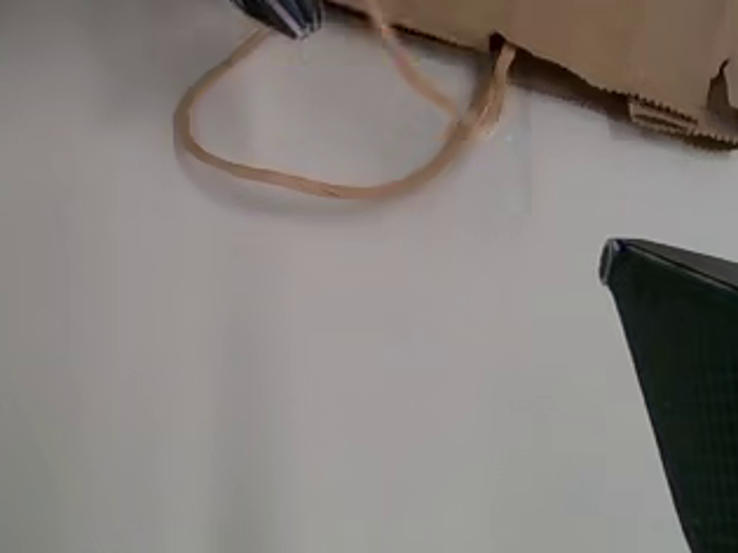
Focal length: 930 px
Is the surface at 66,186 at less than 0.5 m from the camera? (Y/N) Y
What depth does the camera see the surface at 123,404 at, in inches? Around 8.4 in
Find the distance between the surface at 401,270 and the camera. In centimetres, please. Around 24.7 cm
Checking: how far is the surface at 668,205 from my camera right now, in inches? Around 10.9 in
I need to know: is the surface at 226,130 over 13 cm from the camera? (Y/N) Y
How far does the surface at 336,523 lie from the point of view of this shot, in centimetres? Around 20.8 cm
